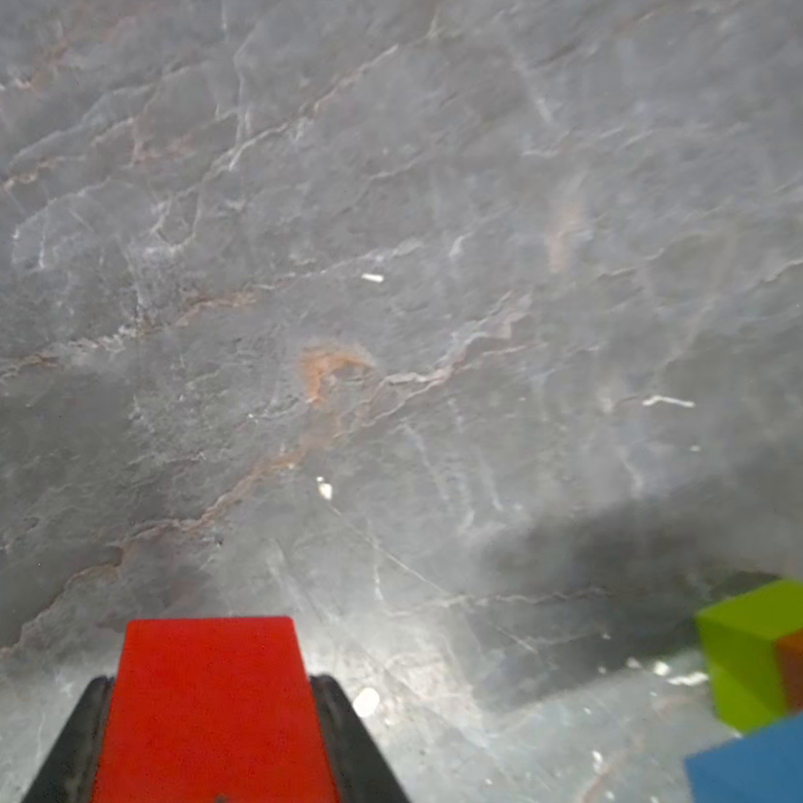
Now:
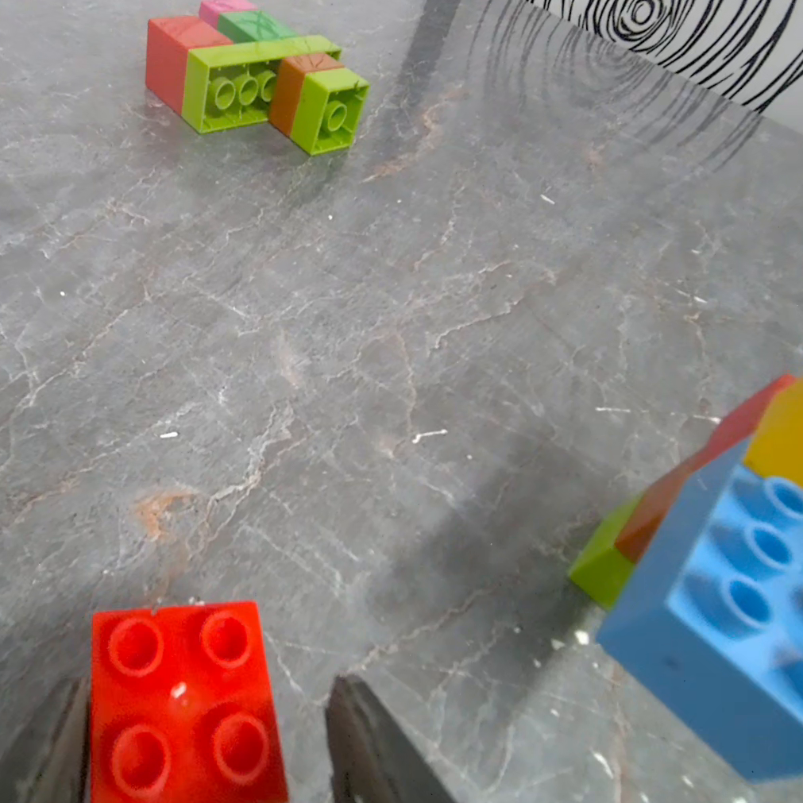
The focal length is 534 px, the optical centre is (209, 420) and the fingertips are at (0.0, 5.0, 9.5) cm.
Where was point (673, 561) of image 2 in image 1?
out of view
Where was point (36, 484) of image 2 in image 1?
[210, 285]
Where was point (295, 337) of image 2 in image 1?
[595, 186]
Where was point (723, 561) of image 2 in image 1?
out of view
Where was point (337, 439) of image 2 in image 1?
[560, 363]
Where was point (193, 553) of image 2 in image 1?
[341, 433]
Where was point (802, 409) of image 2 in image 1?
out of view
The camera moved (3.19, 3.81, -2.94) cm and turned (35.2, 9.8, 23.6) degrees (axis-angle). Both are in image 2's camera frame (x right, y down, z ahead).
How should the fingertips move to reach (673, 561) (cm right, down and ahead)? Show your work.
Same point in image 1: out of view, so can't triangulate
Depth by eye: about 10.6 cm
Right of the camera: about 9.2 cm
Down from the camera: about 2.6 cm
Offset = (right, down, depth) - fingertips = (9.2, 2.6, 10.6) - (0.0, 5.0, 9.5) = (9.2, -2.4, 1.1) cm
Between the fingers? no
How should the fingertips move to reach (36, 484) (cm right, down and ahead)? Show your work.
Same point in image 1: (210, 285)
Lens distortion: small
Corrected for the turn = (210, 285) rotated by (-35.2, -9.8, -23.6) degrees = (129, 649)
Disparity in y = 649 - 484 = 165 px
Pixels from centre = 649 - 420 = 229 px
Depth = (focal length * move down - pixels from centre * move ahead) / disparity = (534 * 3.81 - 229 * (-2.94)) / 165 = (2034.54 - (-673.26)) / 165 = 2707.8 / 165 = 16.4 cm
Right of the camera = (x - centre x) * depth / focal length = (36 - 209) * 16.4 / 534 = -5.3 cm
Down from the camera = (y - centre y) * depth / focal length = (484 - 420) * 16.4 / 534 = 2.0 cm
Offset = (right, down, depth) - fingertips = (-5.3, 2.0, 16.4) - (0.0, 5.0, 9.5) = (-5.3, -3.0, 6.9) cm
Between the fingers? no
